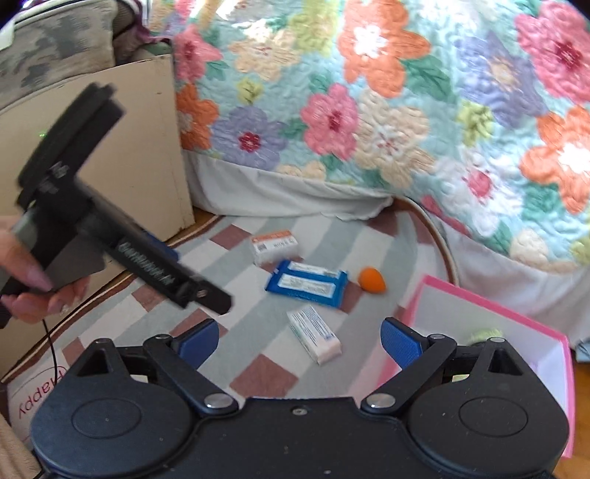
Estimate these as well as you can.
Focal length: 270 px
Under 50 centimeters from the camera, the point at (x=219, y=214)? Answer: no
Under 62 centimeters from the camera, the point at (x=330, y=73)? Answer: yes
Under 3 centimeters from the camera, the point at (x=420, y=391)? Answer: no
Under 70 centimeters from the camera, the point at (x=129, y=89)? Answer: yes
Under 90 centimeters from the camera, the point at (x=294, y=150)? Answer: yes
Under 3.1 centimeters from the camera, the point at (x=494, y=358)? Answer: no
